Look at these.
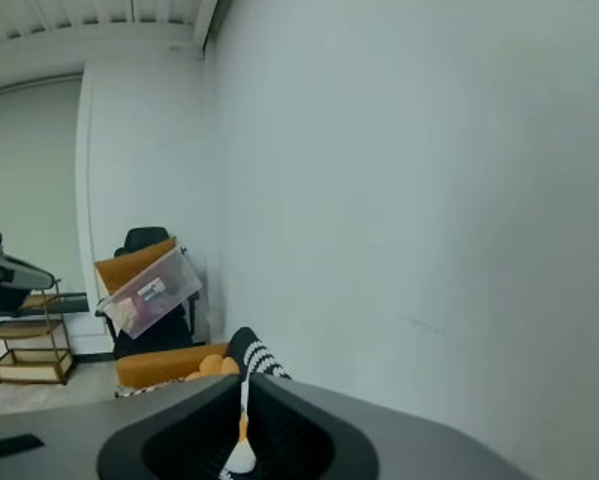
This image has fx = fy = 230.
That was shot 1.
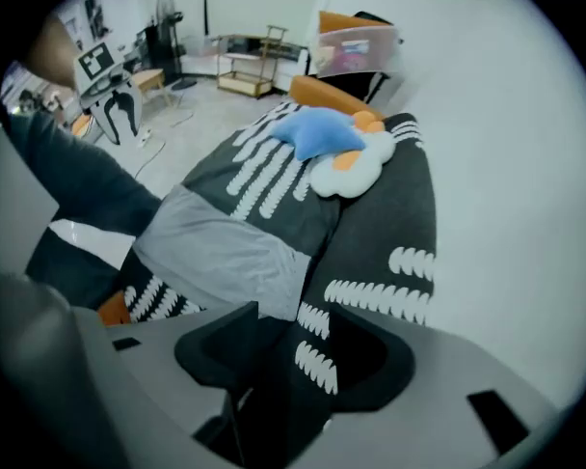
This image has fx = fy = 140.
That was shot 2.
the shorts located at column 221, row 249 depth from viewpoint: 37.7 cm
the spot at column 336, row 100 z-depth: 60.3 cm
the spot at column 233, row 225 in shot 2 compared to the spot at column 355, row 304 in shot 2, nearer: the spot at column 355, row 304 in shot 2
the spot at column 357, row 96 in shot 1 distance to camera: 48.6 cm
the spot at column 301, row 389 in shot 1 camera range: 8.4 cm
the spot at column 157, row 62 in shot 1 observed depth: 148.7 cm
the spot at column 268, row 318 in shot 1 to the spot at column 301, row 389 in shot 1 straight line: 87.1 cm
